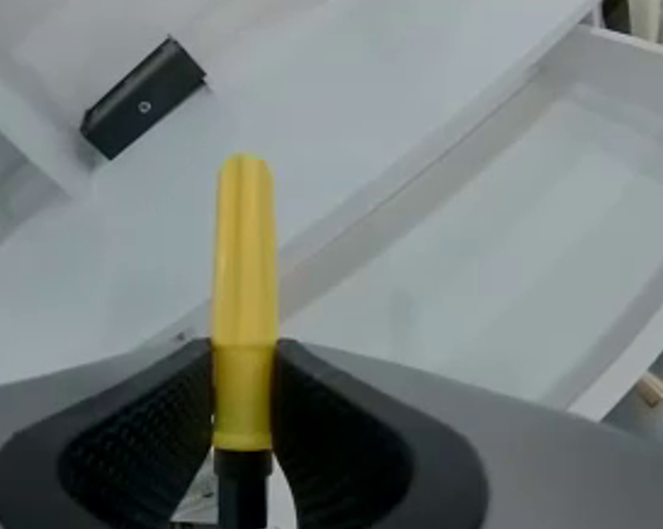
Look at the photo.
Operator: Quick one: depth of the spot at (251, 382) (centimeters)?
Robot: approx. 11.2 centimeters
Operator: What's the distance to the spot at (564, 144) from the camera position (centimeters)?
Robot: approx. 36.8 centimeters
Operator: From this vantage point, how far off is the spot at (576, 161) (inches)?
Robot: approx. 13.9 inches
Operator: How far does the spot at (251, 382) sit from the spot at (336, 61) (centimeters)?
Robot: approx. 41.4 centimeters
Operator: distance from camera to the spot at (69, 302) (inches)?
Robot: approx. 14.4 inches
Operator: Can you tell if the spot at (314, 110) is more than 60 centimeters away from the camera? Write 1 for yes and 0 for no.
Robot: 0
